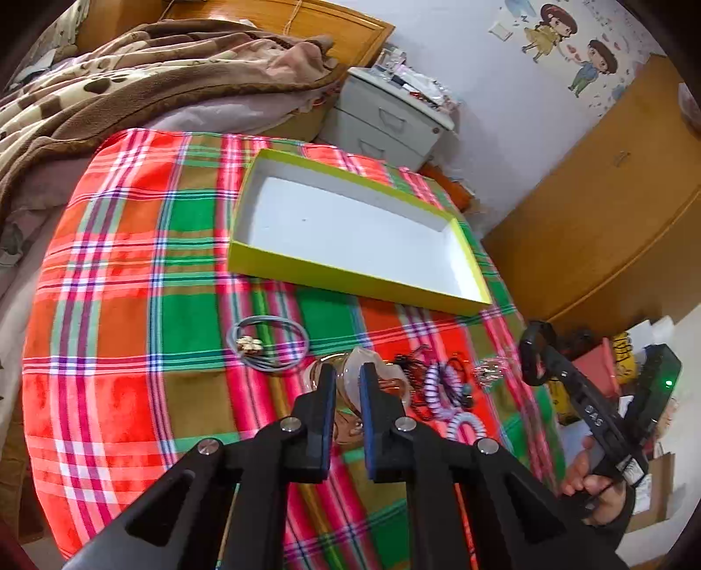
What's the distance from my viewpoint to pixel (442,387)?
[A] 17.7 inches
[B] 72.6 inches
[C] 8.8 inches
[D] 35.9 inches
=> [C] 8.8 inches
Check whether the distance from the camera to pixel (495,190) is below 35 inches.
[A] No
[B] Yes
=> [A] No
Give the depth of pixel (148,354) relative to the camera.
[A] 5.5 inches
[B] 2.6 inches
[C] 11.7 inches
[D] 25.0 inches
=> [A] 5.5 inches
